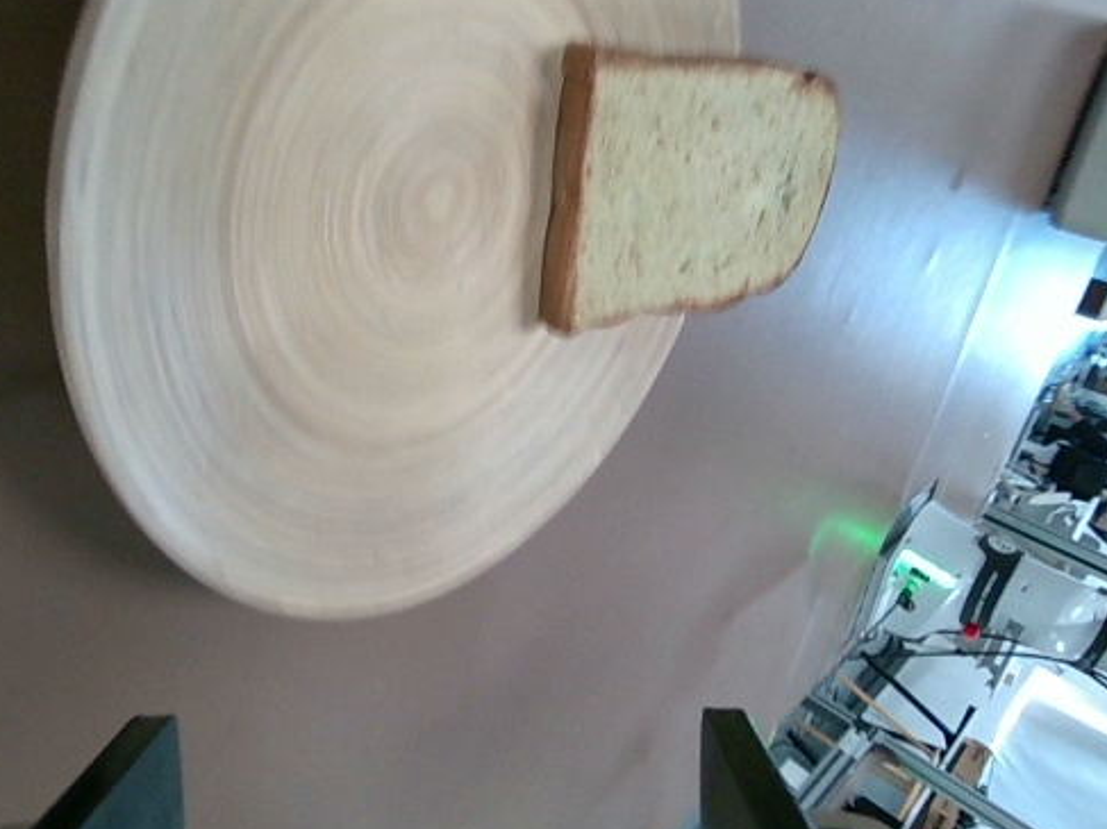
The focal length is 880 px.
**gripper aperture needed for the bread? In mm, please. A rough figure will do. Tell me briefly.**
The breadth of the bread is about 109 mm.

